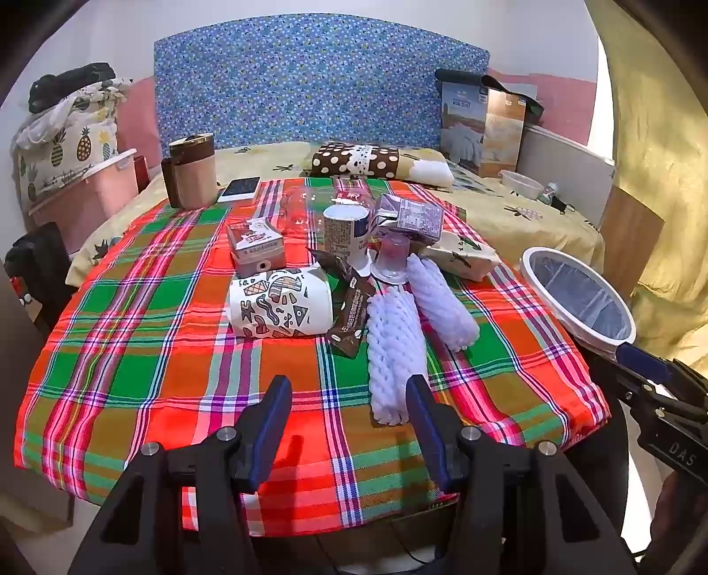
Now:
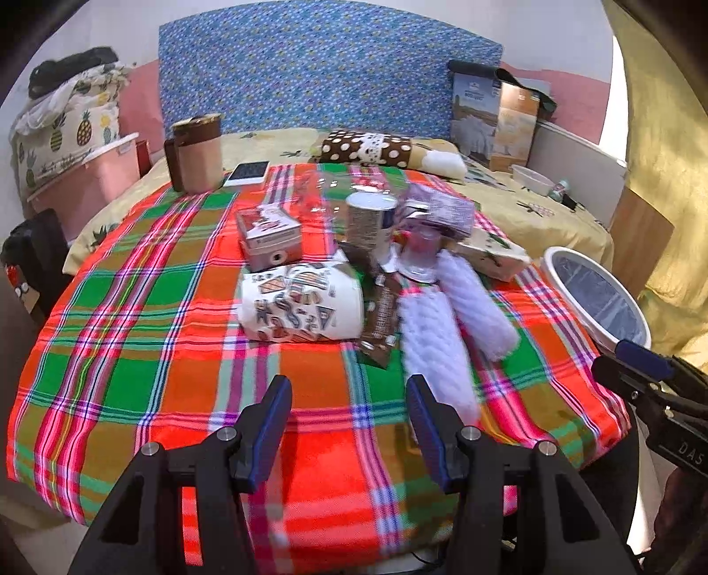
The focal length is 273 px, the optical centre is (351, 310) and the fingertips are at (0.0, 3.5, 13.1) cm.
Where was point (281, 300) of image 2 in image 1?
[263, 301]
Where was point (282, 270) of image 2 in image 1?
[264, 275]
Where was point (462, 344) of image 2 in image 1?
[423, 336]
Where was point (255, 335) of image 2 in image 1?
[241, 332]
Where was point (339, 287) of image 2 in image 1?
[312, 289]
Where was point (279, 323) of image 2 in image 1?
[261, 321]
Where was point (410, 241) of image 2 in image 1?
[383, 247]
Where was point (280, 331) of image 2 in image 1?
[262, 328]
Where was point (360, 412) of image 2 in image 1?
[328, 395]
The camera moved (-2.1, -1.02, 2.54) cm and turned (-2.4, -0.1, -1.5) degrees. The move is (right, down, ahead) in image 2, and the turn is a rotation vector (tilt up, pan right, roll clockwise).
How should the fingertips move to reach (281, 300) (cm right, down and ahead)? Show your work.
In image 1: (263, 301)
Lens distortion: too large to triangulate
Estimated depth ≈ 17.0 cm
Right of the camera = (x - centre x) × depth / focal length = (281 - 351) × 17.0 / 273 = -4.4 cm
Down from the camera = (y - centre y) × depth / focal length = (300 - 310) × 17.0 / 273 = -0.6 cm
From the fingertips = (right, down, depth) - fingertips = (-4.4, -0.6, 17.0) - (0.0, 3.5, 13.1) = (-4.4, -4.1, 3.9) cm
Is that point where the fingertips would close? no
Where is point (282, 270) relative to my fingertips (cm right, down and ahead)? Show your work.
In image 1: (264, 275)
Lens distortion: too large to triangulate
Estimated depth ≈ 18.0 cm
Right of the camera ≈ -4.7 cm
Down from the camera ≈ -2.7 cm
From the fingertips = (right, down, depth) - fingertips = (-4.7, -2.7, 18.0) - (0.0, 3.5, 13.1) = (-4.7, -6.2, 4.9) cm
Is that point where the fingertips would close? no
